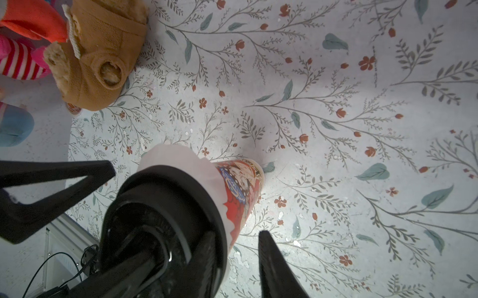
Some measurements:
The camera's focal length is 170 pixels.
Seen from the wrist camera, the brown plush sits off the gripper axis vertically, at 127 mm up.
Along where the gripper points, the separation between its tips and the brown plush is 253 mm.
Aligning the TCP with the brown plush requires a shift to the left.
